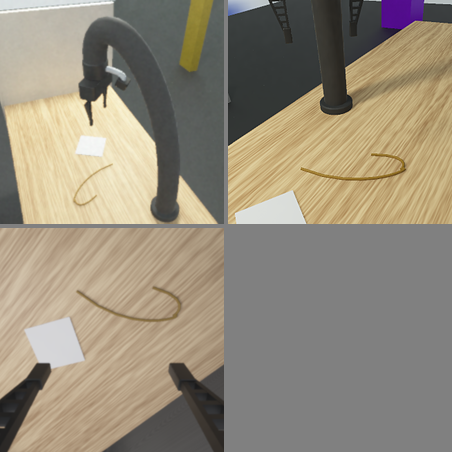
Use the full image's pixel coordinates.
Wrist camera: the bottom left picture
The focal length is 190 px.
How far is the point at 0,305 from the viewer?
38.9 cm

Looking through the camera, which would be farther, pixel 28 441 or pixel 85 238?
pixel 28 441

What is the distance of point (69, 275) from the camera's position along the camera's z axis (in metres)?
0.367

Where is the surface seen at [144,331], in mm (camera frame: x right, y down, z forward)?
(67, -19, 407)

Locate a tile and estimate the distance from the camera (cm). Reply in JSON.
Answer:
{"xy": [55, 343], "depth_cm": 41.5}

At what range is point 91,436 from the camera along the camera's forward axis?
51.3 centimetres

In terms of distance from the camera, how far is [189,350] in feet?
1.385

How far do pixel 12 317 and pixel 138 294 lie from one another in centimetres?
26.9

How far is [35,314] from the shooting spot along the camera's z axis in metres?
0.395

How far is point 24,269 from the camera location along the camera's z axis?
1.192 feet

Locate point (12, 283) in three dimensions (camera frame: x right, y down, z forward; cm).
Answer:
(-19.8, -11.3, 37.3)

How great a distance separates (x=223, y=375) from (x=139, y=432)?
42.8 cm

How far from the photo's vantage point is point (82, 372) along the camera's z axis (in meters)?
0.443

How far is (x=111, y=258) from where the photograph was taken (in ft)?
1.170

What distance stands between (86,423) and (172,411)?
1.504 ft
